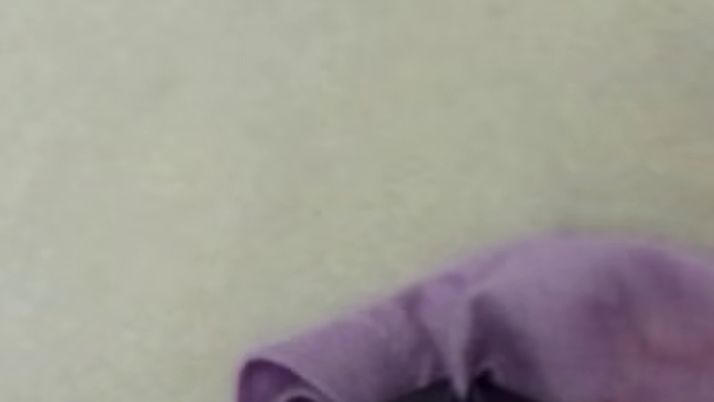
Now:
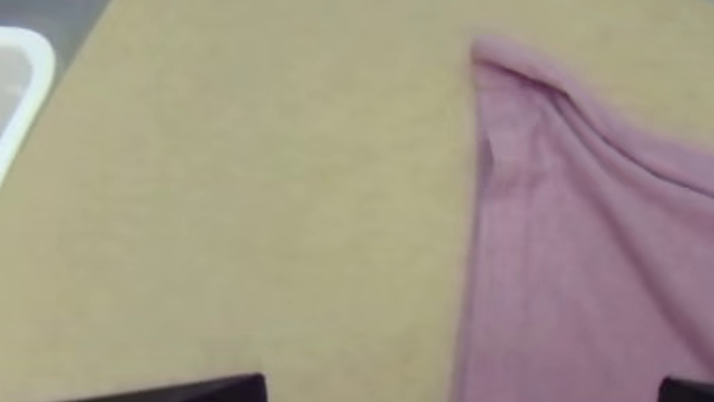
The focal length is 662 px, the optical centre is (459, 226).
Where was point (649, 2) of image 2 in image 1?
out of view
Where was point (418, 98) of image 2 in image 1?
[191, 233]
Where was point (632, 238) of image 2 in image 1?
out of view
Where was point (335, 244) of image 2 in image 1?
out of view
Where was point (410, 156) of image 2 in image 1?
out of view
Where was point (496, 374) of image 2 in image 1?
out of view
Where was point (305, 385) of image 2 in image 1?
out of view
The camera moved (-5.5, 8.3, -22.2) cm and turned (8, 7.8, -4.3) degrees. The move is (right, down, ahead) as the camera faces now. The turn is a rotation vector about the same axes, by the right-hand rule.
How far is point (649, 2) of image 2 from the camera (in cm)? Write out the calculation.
Match in image 1: out of view, so can't triangulate
Estimated depth ≈ 42.1 cm
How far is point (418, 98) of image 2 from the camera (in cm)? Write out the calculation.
Match in image 1: (191, 233)
Lens distortion: too large to triangulate
Estimated depth ≈ 34.7 cm
